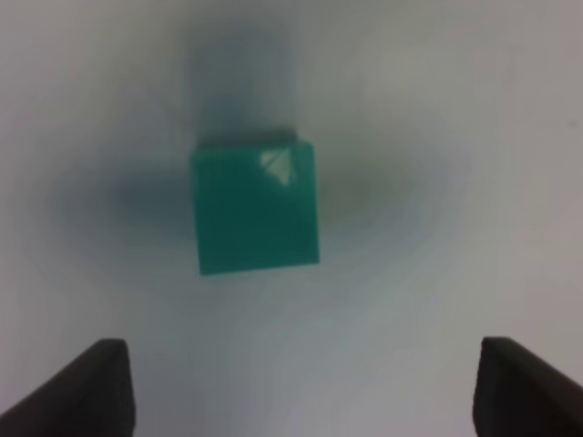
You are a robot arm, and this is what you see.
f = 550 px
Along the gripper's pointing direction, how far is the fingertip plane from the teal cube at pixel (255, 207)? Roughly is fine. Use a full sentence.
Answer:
Looking down the gripper's axis, the fingertips are behind the teal cube at pixel (255, 207) by 6cm.
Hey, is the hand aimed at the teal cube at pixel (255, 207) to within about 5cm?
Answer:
yes
